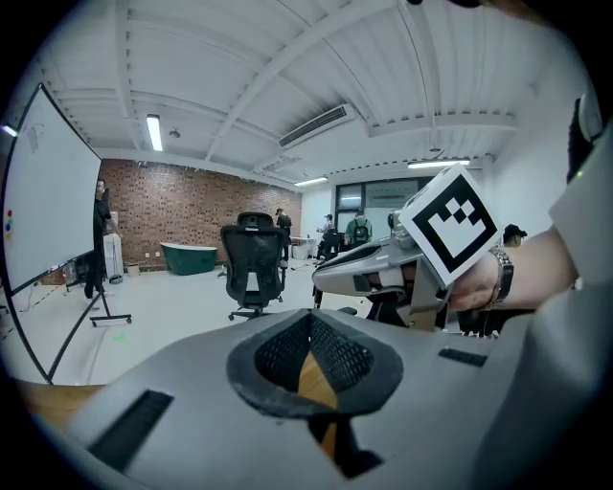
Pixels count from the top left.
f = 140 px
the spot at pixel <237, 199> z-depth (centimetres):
389
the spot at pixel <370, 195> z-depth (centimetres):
429
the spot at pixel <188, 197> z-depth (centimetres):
286
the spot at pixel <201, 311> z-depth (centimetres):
155
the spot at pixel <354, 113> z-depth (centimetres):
162
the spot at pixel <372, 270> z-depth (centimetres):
13
